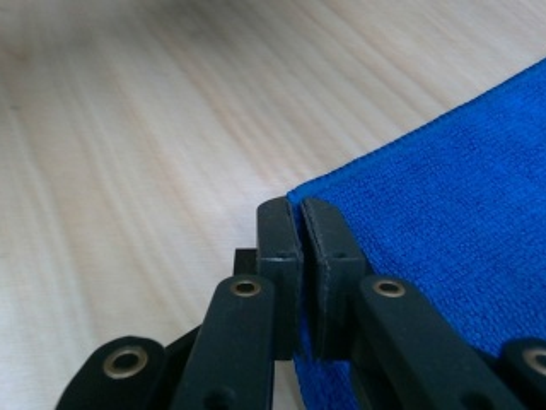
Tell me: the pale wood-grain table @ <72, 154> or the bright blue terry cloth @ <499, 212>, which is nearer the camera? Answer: the bright blue terry cloth
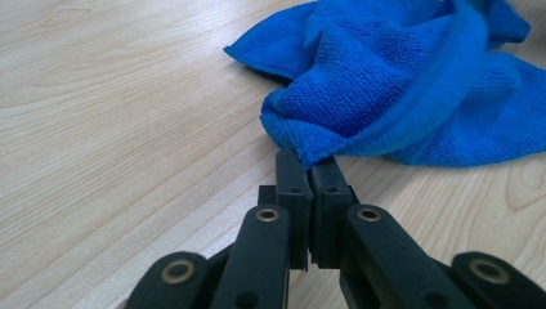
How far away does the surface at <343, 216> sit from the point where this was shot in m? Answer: 0.075 m
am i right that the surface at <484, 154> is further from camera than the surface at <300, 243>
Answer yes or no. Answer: yes
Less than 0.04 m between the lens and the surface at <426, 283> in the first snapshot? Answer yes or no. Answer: no
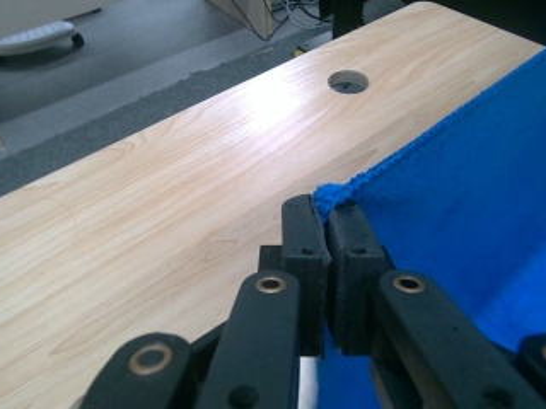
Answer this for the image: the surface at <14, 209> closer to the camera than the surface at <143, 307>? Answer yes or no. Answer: no
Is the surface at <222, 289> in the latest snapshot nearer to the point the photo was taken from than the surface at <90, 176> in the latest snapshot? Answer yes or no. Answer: yes
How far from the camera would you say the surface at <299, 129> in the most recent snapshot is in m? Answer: 0.400 m
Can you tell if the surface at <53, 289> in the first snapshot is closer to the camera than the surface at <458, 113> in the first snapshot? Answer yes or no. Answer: yes
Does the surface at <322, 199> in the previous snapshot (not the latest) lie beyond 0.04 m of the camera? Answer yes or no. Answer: yes
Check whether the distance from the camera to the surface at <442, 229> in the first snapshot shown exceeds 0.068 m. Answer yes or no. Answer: yes
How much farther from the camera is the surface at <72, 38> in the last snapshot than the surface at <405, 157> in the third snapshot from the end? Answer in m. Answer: 1.530 m
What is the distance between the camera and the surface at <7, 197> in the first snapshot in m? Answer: 0.127 m
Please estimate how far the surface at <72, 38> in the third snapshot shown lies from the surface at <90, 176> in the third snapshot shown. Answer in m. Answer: 1.621 m
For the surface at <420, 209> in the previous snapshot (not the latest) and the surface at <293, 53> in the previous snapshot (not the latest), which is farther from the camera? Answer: the surface at <293, 53> in the previous snapshot (not the latest)
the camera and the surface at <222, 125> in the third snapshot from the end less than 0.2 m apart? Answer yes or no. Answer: yes
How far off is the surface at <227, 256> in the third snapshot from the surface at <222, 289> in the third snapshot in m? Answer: 0.029 m
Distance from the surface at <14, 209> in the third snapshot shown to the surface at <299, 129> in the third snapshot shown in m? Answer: 0.289 m
